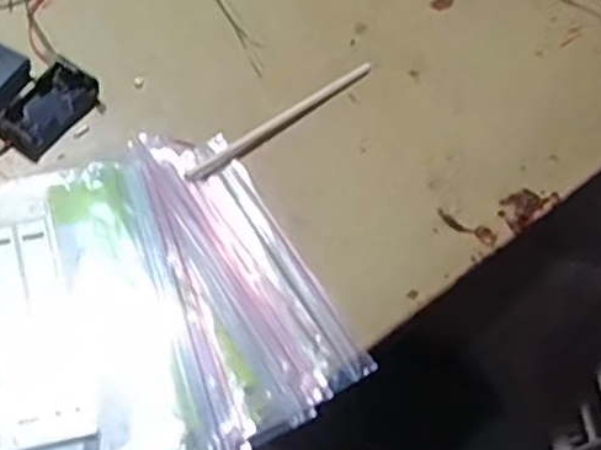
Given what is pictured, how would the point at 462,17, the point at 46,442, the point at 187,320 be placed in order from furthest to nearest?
the point at 462,17 > the point at 187,320 > the point at 46,442

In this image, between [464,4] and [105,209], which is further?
[464,4]

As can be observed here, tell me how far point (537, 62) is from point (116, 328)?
0.341 meters

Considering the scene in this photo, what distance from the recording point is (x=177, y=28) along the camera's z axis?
478mm

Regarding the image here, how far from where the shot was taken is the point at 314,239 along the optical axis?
429 mm

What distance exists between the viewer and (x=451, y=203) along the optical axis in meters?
0.458

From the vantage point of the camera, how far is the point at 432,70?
0.511 m

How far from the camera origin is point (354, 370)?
392 millimetres

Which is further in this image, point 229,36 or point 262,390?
point 229,36

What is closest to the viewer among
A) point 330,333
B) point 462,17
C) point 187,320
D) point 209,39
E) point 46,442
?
point 46,442

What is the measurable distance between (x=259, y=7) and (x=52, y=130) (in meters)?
0.167

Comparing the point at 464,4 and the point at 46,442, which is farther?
the point at 464,4

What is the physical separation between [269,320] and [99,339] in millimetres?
90

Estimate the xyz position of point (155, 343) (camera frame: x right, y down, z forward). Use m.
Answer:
(-0.067, 0.055, 0.343)

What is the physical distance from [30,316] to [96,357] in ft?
0.122

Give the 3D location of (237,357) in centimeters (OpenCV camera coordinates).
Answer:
(-3.1, 6.4, 36.4)

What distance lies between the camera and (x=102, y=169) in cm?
38.8

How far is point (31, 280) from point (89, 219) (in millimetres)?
44

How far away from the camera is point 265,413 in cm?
35.7

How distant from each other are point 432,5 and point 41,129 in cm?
28.2

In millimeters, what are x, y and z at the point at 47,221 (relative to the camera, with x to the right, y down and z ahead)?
(-124, -2, 356)

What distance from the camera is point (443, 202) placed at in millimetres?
458

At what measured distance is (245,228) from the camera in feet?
1.364
